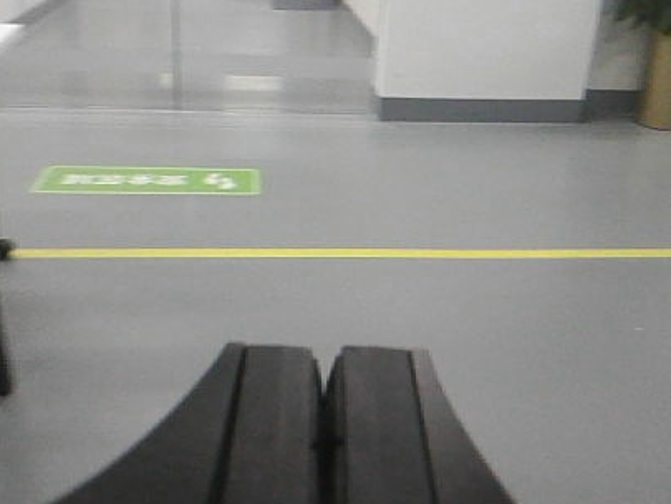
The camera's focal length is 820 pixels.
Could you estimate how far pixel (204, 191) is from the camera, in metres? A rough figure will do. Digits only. 2.9
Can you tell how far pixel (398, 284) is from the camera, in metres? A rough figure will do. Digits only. 2.2
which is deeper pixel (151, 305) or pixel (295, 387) pixel (151, 305)
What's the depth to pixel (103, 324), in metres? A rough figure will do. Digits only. 2.0
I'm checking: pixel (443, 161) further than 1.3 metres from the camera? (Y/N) Y.
